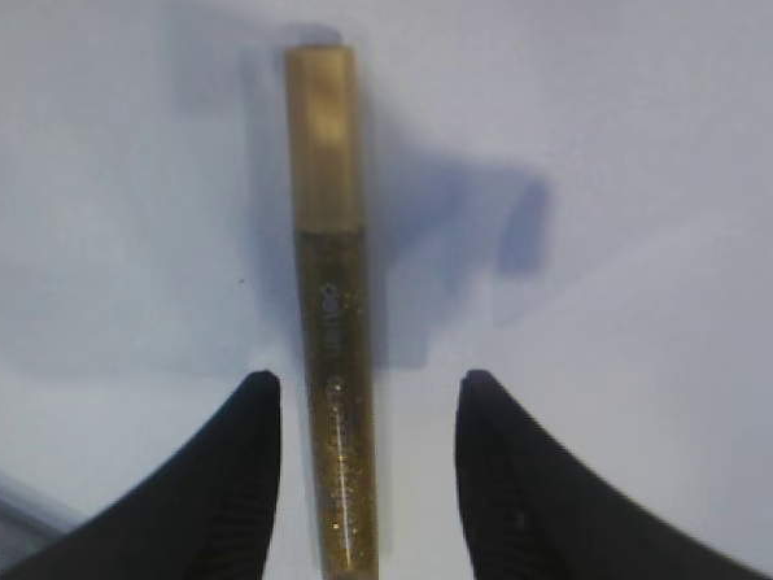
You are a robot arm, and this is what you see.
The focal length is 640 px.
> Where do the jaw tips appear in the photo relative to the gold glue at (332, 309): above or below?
Below
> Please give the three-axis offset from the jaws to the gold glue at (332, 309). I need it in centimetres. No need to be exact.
Left by 1 centimetre, then up by 2 centimetres, then forward by 1 centimetre
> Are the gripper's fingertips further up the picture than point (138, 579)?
Yes
